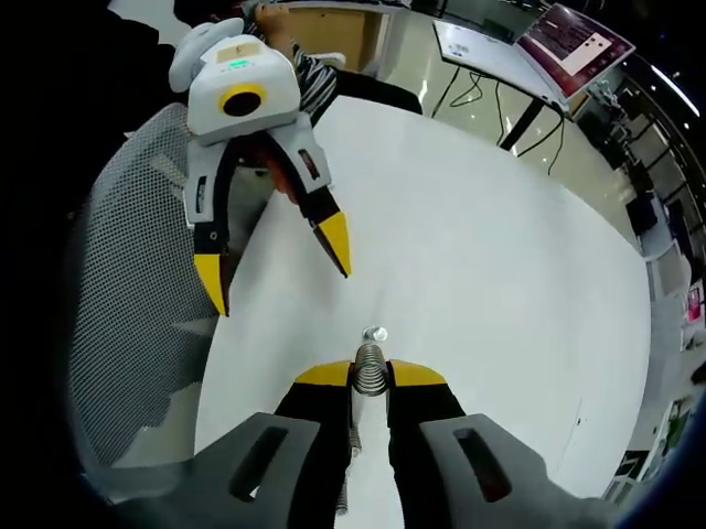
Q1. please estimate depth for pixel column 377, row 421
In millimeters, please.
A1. Estimated at 197 mm.

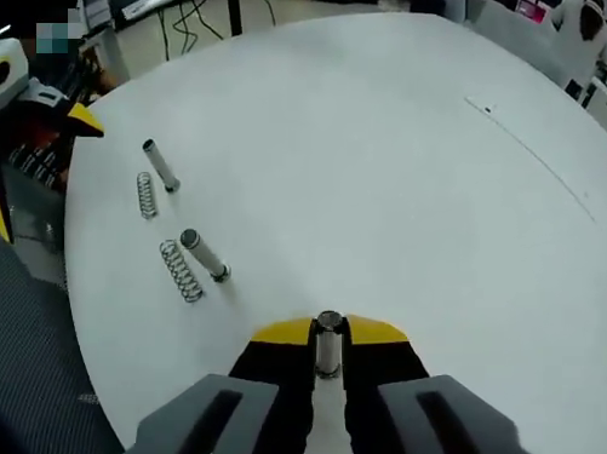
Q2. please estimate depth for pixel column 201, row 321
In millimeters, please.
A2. Estimated at 165 mm.

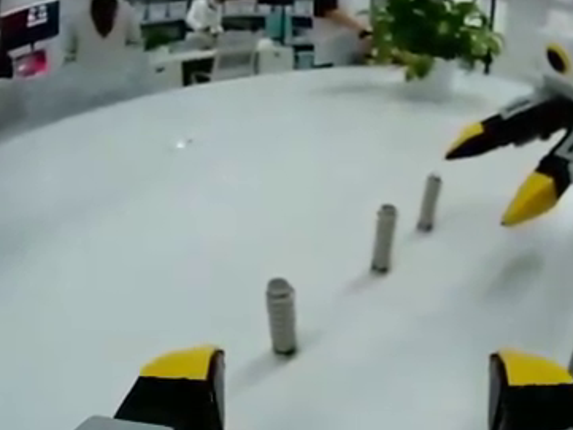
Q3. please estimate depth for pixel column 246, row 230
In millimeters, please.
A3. Estimated at 327 mm.

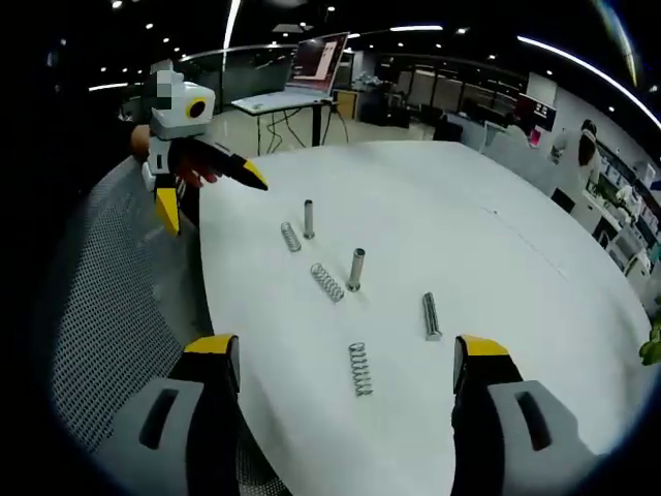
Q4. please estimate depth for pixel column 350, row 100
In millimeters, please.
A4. Estimated at 3864 mm.

